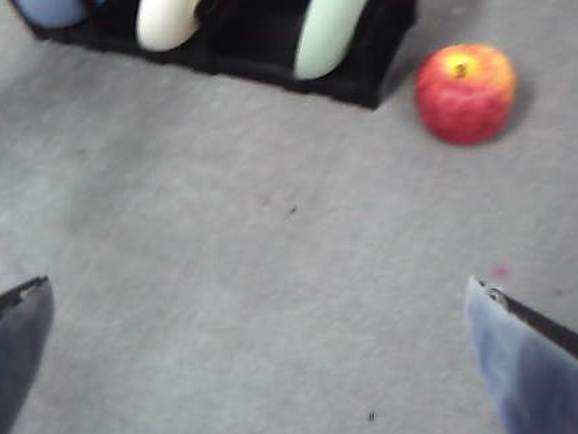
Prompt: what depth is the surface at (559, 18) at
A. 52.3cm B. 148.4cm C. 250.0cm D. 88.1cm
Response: A. 52.3cm

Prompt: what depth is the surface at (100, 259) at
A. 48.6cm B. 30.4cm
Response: A. 48.6cm

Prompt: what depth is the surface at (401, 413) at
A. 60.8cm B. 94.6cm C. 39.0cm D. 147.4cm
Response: C. 39.0cm

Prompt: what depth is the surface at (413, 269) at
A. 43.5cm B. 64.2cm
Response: A. 43.5cm

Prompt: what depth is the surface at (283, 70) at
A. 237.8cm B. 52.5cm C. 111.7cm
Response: B. 52.5cm

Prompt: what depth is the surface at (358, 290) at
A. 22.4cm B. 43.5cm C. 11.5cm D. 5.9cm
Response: B. 43.5cm

